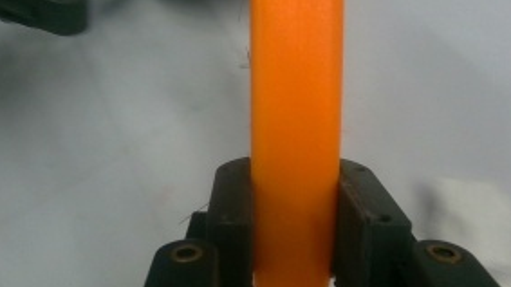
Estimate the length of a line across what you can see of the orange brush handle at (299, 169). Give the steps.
Actual size ≈ 2.0 cm
Endpoints: (251, 169), (338, 169)
Size in the image = 338 − 251 = 87 px
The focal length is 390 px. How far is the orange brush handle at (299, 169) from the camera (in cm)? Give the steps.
Depth = focal length × actual size ÷ size in the image = 390 × 2.0 ÷ 87 = 9.0 cm
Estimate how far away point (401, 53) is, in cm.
22.3
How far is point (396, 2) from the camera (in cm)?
23.6
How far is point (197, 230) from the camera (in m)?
0.088
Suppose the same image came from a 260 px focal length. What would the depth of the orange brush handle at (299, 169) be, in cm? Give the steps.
Depth = focal length × actual size ÷ size in the image = 260 × 2.0 ÷ 87 = 6.0 cm
